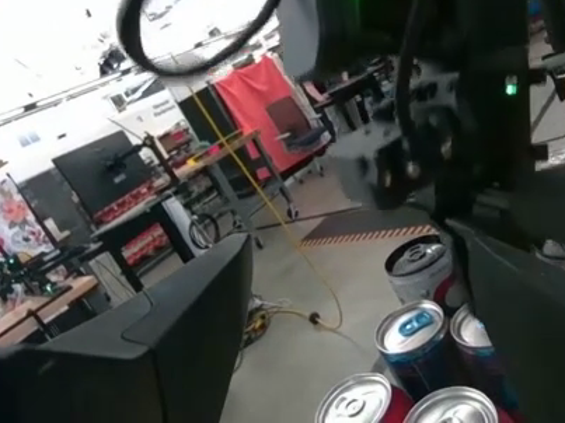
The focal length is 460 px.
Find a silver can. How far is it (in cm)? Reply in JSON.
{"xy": [464, 401], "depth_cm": 24.8}
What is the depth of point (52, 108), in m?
4.437
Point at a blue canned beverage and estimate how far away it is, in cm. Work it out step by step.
Location: (415, 346)
Edges: (387, 362), (448, 337)
Size in the image = √((448 − 387)² + (362 − 337)²) = 66 px
Real size ≈ 4.3 cm
Distance from the camera = focal length × real size ÷ size in the image = 460 × 4.3 ÷ 66 = 30.0 cm
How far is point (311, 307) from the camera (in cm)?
271.7
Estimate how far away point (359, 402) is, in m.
0.287
